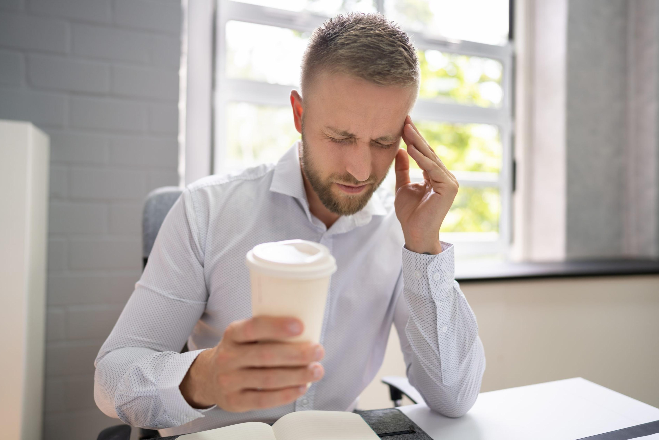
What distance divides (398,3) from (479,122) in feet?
2.75

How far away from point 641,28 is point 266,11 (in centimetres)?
231

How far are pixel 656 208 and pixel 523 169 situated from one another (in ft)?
2.56

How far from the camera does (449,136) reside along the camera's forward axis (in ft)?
8.80

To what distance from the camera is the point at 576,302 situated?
88.2 inches

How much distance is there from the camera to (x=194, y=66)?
1.93m

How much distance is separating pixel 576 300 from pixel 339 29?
2022 mm

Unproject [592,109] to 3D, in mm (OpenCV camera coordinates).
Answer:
(1592, -669, 2556)

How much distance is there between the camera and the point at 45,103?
5.09 feet

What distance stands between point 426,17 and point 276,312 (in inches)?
96.8

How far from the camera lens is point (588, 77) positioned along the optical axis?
8.36 ft

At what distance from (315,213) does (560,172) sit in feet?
6.53

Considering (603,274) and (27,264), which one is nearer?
(27,264)

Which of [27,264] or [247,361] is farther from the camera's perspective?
[27,264]

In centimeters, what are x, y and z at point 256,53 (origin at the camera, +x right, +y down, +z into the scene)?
(-37, -84, 212)

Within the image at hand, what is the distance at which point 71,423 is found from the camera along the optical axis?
160cm

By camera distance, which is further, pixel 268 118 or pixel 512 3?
pixel 512 3

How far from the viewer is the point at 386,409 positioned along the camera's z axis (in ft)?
2.77

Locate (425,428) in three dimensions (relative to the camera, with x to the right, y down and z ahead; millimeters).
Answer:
(181, 393, 794)

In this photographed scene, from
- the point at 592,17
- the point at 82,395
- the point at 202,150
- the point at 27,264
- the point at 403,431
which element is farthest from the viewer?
the point at 592,17

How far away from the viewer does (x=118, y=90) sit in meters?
1.62

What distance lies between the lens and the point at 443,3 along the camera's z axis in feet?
8.34

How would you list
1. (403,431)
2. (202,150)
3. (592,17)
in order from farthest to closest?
1. (592,17)
2. (202,150)
3. (403,431)
